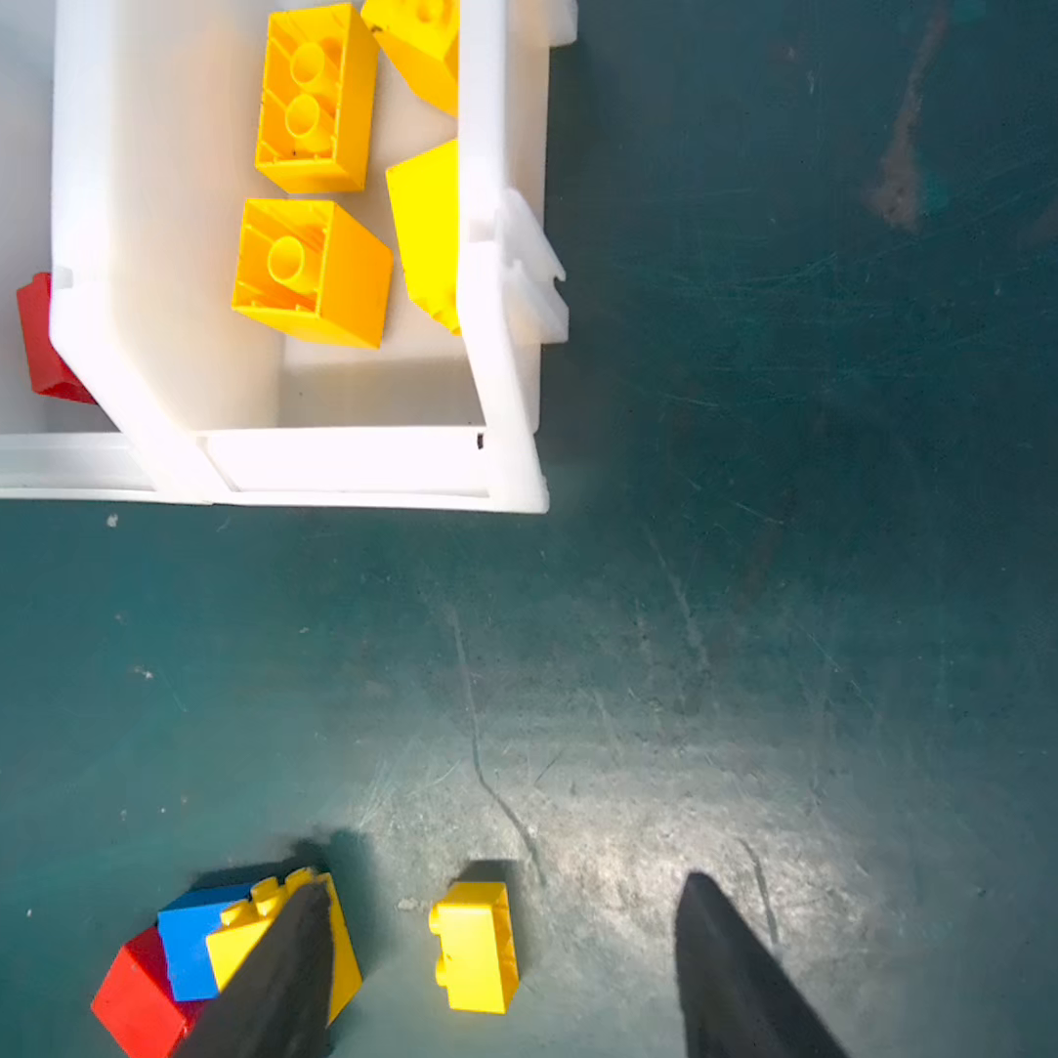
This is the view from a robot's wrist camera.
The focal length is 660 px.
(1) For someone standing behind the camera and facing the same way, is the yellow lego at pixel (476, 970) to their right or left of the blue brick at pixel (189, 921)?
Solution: right
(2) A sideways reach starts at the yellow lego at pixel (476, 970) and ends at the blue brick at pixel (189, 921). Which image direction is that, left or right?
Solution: left
